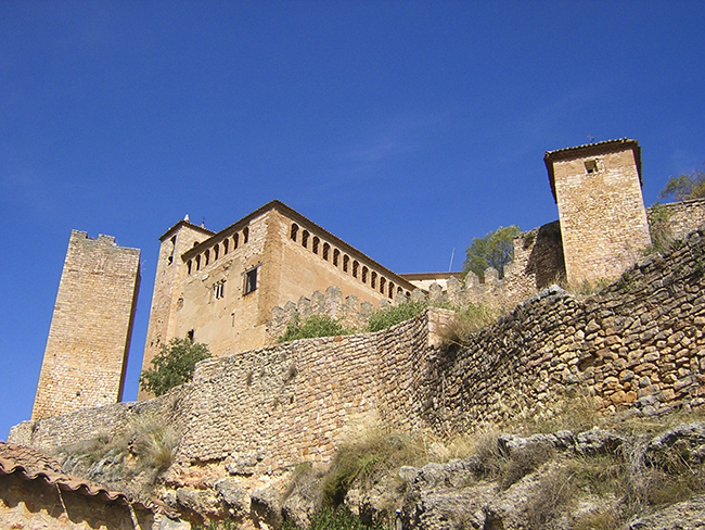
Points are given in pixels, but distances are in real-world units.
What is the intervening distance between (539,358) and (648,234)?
13.5 metres

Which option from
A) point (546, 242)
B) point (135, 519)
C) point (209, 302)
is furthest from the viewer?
point (209, 302)

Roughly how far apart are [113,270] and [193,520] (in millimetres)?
22806

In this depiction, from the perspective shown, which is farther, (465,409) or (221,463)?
(221,463)

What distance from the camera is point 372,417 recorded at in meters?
13.5

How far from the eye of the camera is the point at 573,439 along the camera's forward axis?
799 centimetres

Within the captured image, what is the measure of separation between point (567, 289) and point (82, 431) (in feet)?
55.2

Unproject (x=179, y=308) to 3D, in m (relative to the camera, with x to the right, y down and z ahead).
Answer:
(-7.62, 1.94, 32.22)

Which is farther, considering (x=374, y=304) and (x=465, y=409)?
(x=374, y=304)

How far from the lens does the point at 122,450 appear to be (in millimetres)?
18688

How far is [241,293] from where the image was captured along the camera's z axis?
28.6m

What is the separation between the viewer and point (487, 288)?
82.1 ft

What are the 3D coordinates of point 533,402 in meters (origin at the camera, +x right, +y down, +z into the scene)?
(2.48, 1.88, 10.03)

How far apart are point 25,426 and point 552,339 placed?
24812 millimetres

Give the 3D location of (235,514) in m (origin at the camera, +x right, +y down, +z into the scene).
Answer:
(-2.27, 4.84, 14.21)

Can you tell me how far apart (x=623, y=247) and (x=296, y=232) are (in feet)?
42.7

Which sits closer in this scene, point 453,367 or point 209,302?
point 453,367

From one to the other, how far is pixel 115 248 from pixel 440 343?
27419mm

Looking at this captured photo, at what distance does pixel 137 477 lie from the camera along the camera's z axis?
17.2m

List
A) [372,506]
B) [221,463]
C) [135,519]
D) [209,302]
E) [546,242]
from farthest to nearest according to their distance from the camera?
[209,302], [546,242], [221,463], [135,519], [372,506]

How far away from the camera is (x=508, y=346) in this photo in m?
10.9

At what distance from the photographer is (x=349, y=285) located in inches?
1214

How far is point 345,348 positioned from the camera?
579 inches
